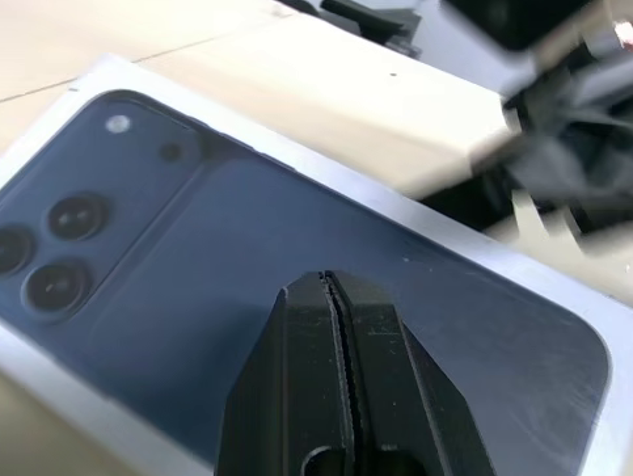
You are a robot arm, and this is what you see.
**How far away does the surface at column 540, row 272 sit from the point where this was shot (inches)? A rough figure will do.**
about 5 inches

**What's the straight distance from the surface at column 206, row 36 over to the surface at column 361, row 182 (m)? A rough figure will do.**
about 0.36 meters

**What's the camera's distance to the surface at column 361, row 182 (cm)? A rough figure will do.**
about 15 centimeters

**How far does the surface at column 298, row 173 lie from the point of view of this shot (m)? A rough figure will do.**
about 0.14 meters

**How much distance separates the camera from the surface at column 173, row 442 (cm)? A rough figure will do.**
about 11 centimeters

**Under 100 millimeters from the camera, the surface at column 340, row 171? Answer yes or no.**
no

